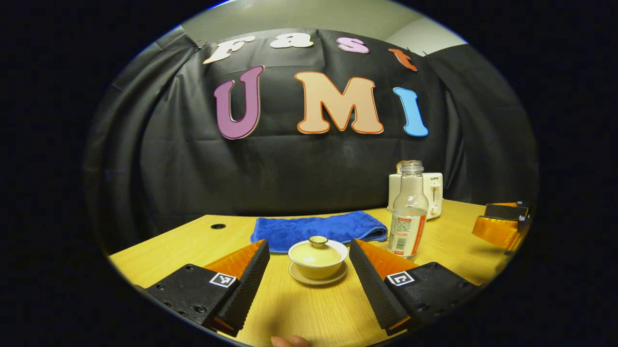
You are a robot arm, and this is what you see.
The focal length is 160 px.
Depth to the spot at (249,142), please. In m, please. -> 0.528 m
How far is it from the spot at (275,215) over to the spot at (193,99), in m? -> 0.727 m
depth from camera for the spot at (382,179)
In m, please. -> 0.567 m
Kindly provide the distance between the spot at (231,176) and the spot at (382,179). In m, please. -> 0.588 m
